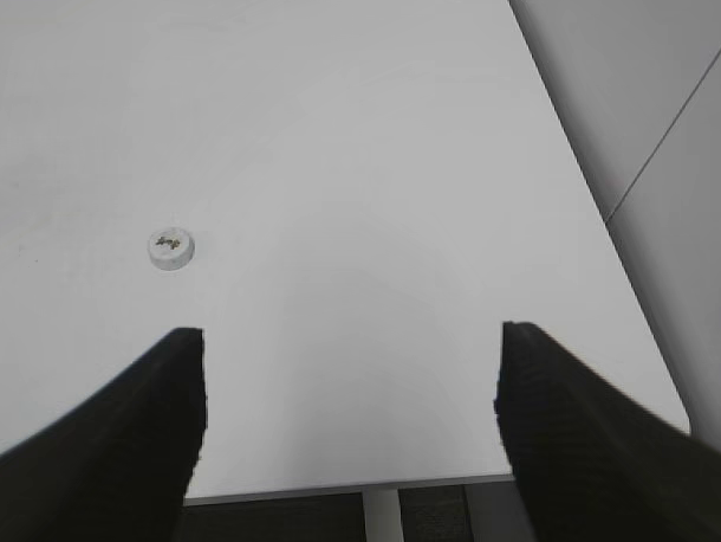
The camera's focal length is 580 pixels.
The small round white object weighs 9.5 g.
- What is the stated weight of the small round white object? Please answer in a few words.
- 9.5 g
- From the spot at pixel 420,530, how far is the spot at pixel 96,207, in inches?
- roughly 34.5 inches
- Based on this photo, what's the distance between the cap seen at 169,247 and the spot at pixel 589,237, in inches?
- Around 12.1 inches.
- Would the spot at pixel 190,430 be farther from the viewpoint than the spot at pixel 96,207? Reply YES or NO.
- NO
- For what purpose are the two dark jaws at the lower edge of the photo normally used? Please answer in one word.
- Gripping
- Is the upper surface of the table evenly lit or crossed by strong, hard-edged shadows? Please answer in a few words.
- Fairly evenly lit
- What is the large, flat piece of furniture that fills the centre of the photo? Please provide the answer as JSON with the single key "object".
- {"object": "table"}
